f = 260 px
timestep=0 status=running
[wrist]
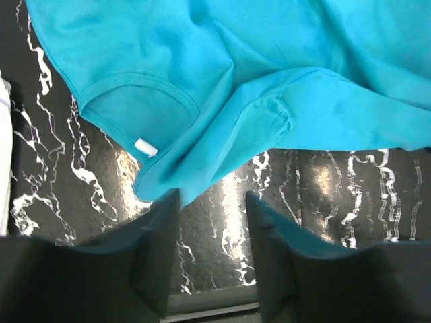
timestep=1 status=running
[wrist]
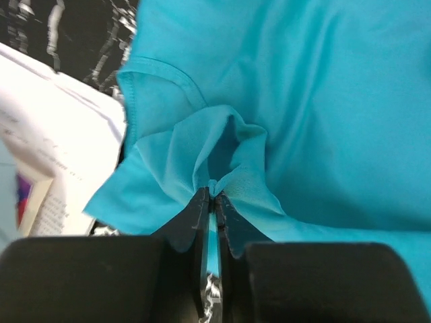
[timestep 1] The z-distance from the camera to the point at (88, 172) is 28 centimeters.
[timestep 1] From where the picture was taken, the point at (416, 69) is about 20 centimeters away.
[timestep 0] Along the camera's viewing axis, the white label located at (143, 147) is 31 centimeters out.
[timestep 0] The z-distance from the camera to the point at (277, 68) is 32 centimeters.
